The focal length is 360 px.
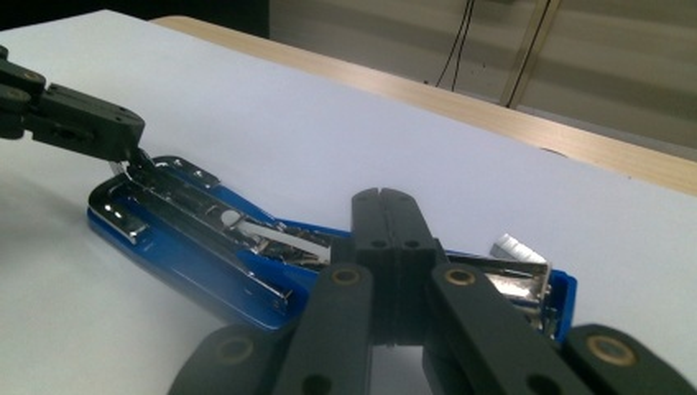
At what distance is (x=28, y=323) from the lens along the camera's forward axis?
143 mm

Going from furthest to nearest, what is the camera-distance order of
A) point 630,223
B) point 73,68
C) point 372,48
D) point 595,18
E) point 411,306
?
point 372,48
point 595,18
point 73,68
point 630,223
point 411,306

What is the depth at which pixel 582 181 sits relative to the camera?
0.783 ft

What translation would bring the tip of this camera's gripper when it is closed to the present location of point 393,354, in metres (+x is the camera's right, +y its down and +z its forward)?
(0.009, 0.056, 0.029)

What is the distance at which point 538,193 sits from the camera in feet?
0.739

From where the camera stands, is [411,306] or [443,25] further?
[443,25]

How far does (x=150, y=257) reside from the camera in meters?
0.159

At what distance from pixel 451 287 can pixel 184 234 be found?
0.130m

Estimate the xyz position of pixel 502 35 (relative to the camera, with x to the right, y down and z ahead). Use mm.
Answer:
(524, -549, 1208)

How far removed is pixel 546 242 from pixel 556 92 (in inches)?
50.25

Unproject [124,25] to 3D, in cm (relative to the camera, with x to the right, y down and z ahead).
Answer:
(-26.1, -20.0, 41.3)

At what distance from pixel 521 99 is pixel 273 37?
1056 mm

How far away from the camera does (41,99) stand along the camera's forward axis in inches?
5.86

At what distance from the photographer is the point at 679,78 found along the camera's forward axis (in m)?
1.073

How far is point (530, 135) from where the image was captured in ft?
1.064

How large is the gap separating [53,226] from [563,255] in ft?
0.868

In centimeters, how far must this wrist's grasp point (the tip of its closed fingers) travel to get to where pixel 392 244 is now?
3.5

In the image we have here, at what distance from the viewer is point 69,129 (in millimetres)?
156

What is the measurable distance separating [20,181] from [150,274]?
0.116 meters

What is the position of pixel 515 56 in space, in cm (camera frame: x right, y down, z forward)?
(57.9, -48.4, 122.8)

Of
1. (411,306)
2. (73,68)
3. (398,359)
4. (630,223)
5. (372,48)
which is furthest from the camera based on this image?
(372,48)

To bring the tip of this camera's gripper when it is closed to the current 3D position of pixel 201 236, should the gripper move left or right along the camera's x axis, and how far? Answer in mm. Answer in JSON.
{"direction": "left", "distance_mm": 73}

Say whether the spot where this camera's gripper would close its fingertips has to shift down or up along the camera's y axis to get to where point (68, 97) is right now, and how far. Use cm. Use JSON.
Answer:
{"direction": "up", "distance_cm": 5.0}

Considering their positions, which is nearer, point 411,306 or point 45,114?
point 411,306

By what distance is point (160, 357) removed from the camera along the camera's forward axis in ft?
0.445

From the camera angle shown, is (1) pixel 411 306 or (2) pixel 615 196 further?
(2) pixel 615 196

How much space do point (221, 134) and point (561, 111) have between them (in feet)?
4.425
